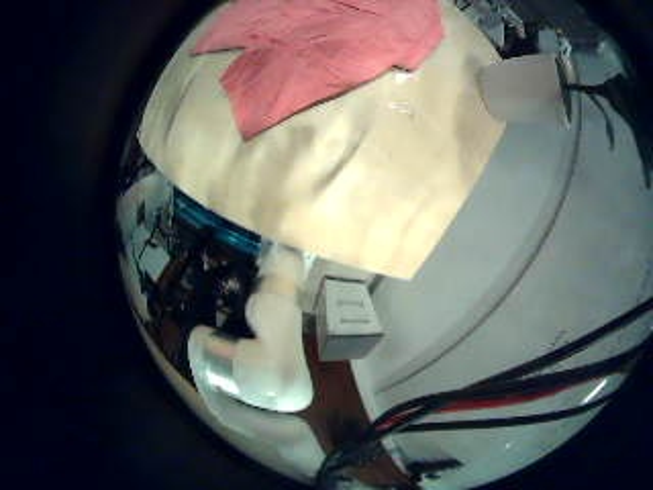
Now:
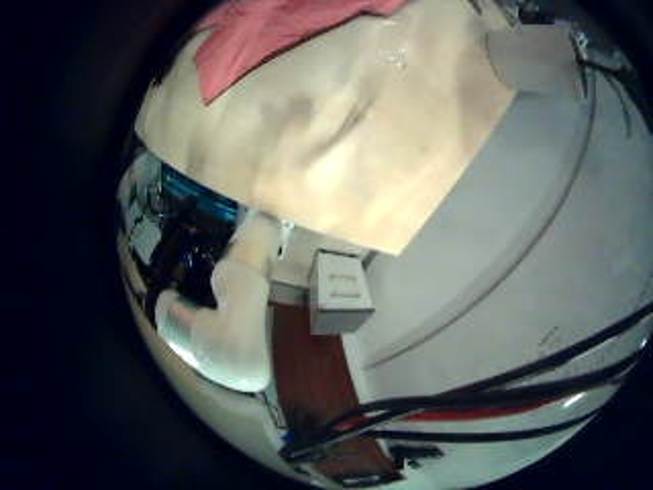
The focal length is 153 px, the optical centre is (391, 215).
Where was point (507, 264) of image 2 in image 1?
[510, 279]
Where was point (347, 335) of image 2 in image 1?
[357, 361]
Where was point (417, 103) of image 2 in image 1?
[422, 147]
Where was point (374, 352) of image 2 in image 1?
[385, 375]
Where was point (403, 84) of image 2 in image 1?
[409, 132]
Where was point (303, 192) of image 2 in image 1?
[326, 229]
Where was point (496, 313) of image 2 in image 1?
[505, 326]
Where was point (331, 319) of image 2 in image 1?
[341, 345]
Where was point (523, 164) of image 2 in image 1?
[517, 183]
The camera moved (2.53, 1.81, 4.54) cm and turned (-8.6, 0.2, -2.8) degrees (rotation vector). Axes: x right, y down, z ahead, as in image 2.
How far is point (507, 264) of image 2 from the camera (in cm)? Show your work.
Match in image 1: (510, 279)
Lens distortion: too large to triangulate
Estimated depth ≈ 54.3 cm
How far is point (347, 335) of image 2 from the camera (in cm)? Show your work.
Match in image 1: (357, 361)
Lens distortion: too large to triangulate
Estimated depth ≈ 112.6 cm
